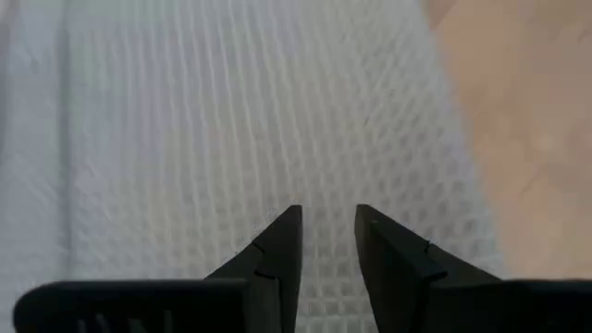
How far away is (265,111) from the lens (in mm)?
139

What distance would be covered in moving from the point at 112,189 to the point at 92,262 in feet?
0.104

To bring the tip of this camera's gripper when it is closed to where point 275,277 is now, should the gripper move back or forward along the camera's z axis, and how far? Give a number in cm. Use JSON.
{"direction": "back", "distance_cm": 5.0}

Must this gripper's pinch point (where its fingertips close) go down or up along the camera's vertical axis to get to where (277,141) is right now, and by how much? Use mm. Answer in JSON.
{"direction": "up", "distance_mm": 32}

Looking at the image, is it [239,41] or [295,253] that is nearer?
[295,253]

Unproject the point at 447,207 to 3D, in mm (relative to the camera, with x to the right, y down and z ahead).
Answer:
(63, 16, 126)

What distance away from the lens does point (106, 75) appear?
0.146 metres

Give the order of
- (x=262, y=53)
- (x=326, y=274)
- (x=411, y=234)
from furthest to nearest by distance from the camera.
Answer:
(x=262, y=53)
(x=326, y=274)
(x=411, y=234)

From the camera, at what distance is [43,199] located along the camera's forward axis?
13.2cm

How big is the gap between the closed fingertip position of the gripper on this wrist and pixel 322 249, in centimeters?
2.0

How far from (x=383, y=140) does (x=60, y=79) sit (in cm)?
15.9

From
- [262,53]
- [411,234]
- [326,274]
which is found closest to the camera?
[411,234]

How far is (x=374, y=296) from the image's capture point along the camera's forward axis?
84 millimetres

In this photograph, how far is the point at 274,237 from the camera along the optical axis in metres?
0.077

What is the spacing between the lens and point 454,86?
0.140 meters

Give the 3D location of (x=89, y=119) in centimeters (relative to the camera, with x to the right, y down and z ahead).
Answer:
(-9.9, -2.4, 14.1)

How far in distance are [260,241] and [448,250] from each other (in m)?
0.086

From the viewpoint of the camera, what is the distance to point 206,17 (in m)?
0.152

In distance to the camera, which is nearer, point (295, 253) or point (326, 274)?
point (295, 253)

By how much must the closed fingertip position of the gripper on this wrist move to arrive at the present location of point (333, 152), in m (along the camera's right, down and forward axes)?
(0.005, -0.027, 0.024)

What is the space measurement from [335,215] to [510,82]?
0.343 feet

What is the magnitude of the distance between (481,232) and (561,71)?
0.292 ft

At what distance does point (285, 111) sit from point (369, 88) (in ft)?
0.135

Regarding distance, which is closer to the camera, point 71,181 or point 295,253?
point 295,253

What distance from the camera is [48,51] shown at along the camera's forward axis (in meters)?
0.150

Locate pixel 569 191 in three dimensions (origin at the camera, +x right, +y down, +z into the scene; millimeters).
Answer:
(116, 10, 126)

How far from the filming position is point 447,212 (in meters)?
0.125
